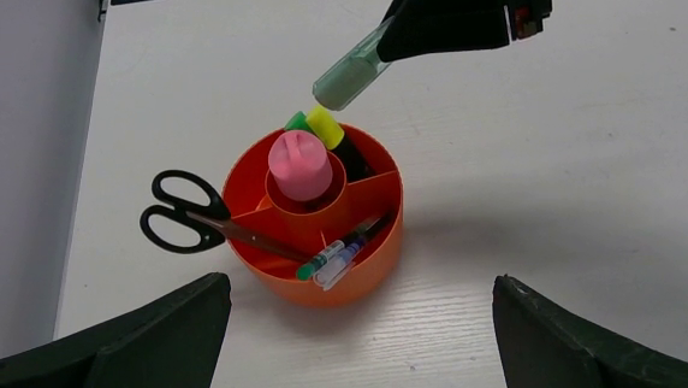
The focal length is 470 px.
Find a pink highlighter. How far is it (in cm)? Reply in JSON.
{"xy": [297, 159], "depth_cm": 32.1}
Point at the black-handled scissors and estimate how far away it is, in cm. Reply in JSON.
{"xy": [209, 221], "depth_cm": 35.6}
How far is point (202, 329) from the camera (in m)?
0.129
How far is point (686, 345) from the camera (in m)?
0.409
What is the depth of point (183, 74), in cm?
57.3
